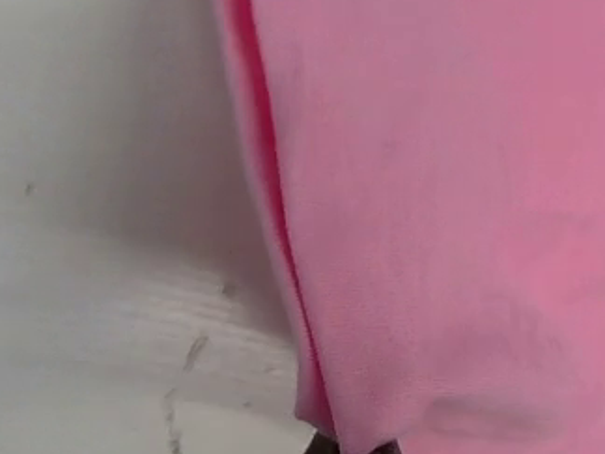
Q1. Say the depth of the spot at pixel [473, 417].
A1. Approx. 25.9 cm.

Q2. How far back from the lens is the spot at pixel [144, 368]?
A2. Approx. 22.6 cm.

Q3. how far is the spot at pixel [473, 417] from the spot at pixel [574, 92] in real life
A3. Approx. 12.1 cm.

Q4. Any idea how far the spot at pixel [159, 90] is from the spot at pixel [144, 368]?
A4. Approx. 8.2 cm.

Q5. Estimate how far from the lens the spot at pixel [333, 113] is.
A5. Approx. 22.3 cm.

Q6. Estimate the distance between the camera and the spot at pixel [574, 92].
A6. Approx. 24.5 cm.

